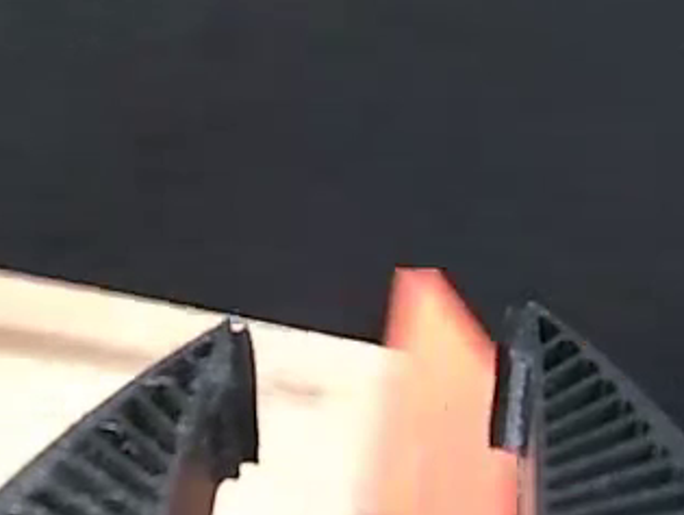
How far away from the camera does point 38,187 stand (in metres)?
0.201

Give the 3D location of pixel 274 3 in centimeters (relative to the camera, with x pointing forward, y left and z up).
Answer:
(22.4, 1.5, 5.8)

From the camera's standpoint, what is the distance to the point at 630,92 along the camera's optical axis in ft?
0.734

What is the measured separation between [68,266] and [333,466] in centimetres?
6.5

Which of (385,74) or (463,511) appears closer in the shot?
(463,511)

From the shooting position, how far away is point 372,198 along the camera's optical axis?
0.680 feet

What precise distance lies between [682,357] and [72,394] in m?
0.120

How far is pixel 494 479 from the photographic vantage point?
0.183 m

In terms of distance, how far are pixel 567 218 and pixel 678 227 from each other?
0.024 meters

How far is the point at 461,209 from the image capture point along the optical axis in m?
0.208

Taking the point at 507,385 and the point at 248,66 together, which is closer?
the point at 507,385

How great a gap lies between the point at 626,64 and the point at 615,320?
6.3cm

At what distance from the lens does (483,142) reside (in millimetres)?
215

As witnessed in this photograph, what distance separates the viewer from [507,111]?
219 millimetres

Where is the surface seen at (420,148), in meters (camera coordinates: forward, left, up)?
(0.213, -0.017, 0.024)

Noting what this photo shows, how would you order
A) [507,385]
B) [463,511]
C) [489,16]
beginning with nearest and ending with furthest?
1. [507,385]
2. [463,511]
3. [489,16]

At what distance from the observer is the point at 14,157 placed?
0.666 ft

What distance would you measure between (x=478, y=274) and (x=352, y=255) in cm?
2.6

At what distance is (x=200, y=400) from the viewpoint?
113 mm

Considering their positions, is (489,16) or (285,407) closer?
(285,407)

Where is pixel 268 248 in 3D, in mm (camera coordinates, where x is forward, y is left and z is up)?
(201, 15, 2)

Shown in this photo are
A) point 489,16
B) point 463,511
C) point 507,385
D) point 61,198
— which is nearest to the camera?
point 507,385

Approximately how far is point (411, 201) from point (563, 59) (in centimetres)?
5.2
